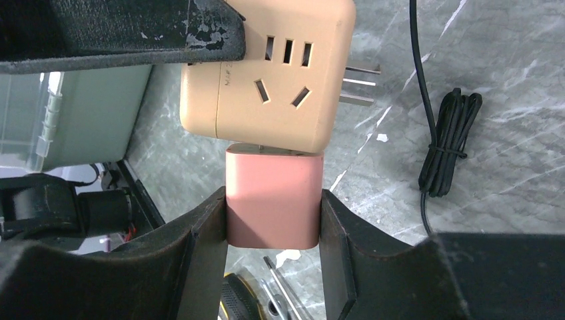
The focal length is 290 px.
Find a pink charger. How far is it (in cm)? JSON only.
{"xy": [273, 175], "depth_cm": 11.9}
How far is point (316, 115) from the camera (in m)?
0.104
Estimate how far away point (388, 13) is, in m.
0.207
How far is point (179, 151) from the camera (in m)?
0.365
